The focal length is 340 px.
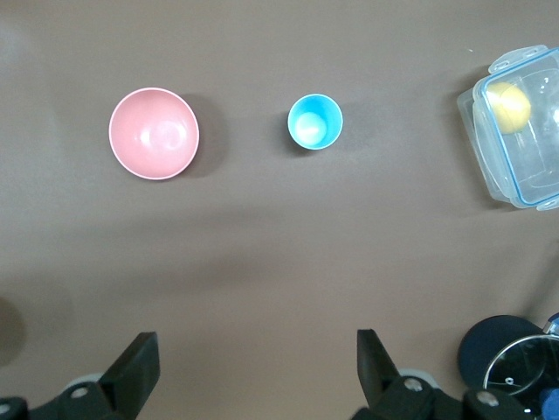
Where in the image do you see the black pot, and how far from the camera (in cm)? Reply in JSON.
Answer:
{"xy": [496, 346], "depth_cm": 52.4}

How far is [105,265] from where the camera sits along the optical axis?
1.894ft

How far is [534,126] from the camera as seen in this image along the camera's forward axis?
532mm

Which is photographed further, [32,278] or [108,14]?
[32,278]

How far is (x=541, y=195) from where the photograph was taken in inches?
20.53

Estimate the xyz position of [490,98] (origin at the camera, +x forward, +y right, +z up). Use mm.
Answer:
(488, 304, 164)

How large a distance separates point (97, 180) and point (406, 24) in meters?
0.56

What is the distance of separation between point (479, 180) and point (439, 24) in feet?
0.85

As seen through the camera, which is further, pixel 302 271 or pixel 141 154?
pixel 302 271

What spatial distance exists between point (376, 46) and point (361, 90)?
7.1 cm

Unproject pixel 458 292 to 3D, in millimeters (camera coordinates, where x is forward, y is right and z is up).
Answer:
(584, 309, -141)

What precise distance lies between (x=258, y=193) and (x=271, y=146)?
0.08m

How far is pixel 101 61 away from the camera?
53.8cm

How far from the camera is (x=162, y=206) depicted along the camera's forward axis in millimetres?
566

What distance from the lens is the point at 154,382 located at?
0.14 metres

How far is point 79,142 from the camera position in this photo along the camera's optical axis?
0.55 m

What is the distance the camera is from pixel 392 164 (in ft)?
1.83
